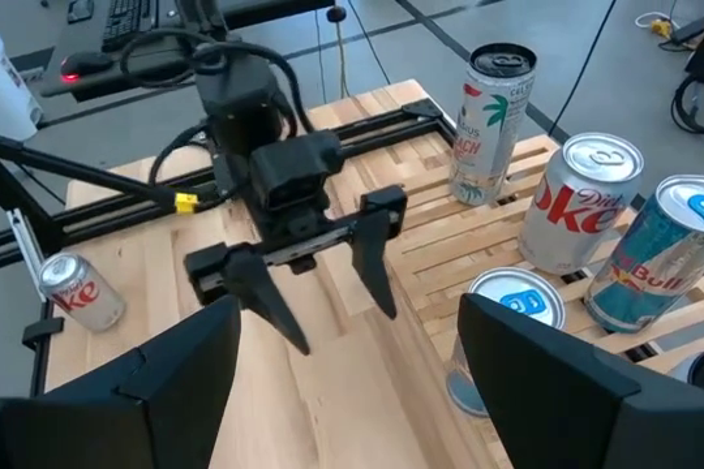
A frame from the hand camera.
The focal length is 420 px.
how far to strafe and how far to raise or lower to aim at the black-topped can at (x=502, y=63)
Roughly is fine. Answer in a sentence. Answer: The alignment correction needed for the black-topped can at (x=502, y=63) in the end effector's frame is 148 millimeters to the right and 69 millimeters up.
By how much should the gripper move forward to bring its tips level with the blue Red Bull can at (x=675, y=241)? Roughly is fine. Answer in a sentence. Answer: Depth-wise, along the approach, the blue Red Bull can at (x=675, y=241) lies in front of the fingers by 155 millimeters.
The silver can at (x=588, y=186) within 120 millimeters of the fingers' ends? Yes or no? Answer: no
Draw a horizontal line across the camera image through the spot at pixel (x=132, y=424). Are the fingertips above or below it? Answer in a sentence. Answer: In the camera image, the fingertips are above the spot at pixel (x=132, y=424).
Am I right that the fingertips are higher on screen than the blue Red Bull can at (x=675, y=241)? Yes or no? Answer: No.
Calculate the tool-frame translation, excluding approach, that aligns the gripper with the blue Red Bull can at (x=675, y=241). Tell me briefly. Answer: Move 221 millimeters to the right and 41 millimeters down.
